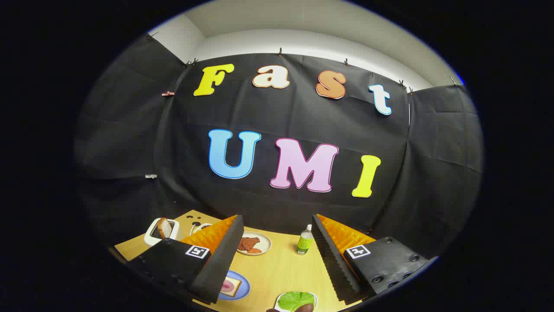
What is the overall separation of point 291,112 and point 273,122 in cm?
12.0

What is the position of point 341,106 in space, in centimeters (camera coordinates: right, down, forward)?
(35.9, -37.4, 72.3)

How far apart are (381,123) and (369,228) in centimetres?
83.3

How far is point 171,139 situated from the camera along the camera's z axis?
80.1 cm

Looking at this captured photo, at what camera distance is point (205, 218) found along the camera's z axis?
75.5 cm

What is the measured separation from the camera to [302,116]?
2.424ft

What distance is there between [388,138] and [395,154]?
137 millimetres

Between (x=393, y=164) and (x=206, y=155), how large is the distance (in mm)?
1208

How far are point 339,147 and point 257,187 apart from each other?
52.3 centimetres

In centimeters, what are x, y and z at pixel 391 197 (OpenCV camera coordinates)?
(78.1, 28.8, 74.6)

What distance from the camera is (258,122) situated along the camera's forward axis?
753 mm

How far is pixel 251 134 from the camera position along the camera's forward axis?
75.7 centimetres

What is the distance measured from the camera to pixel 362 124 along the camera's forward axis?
723mm

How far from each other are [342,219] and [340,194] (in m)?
0.201

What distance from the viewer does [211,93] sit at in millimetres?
763

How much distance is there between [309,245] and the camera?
0.522 meters

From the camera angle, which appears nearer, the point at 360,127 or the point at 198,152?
the point at 360,127

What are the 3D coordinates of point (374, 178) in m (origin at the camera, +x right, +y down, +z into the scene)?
(0.581, 0.121, 0.737)

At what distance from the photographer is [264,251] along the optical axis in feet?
1.723
